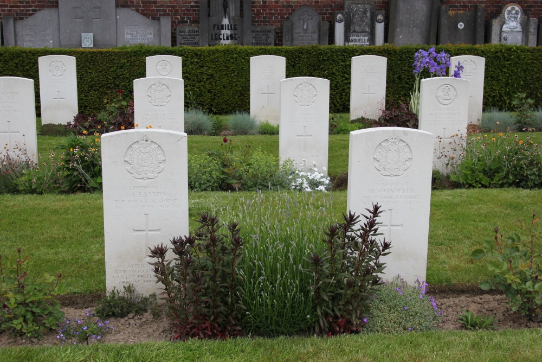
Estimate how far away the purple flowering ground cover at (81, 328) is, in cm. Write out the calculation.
Edge pixels: (58, 339), (108, 320)
Actual size: about 35.5 cm
Size in pixels = sqrt((108 - 58)^2 + (339 - 320)^2) = 53 px
Focal length: about 570 px
Depth = focal length * actual size / size in pixels = 570 * 35.5 / 53 = 381.8 cm
